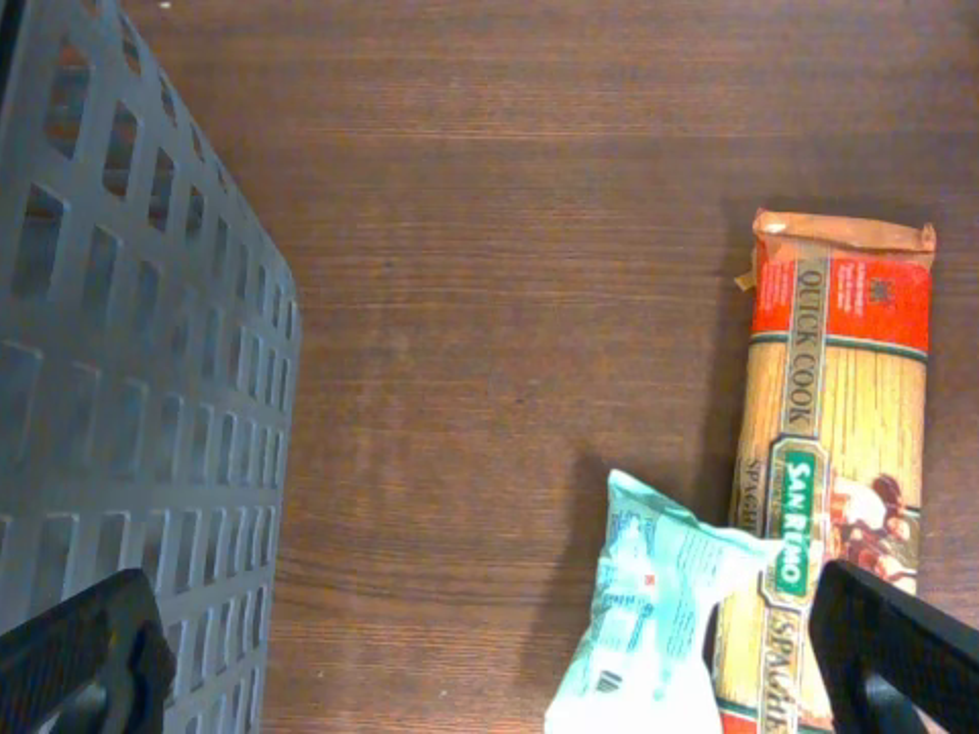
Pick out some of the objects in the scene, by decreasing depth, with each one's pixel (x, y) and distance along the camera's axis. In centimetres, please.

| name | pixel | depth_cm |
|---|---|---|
| spaghetti pasta package | [829, 467] | 31.3 |
| white plastic bag | [663, 571] | 31.1 |

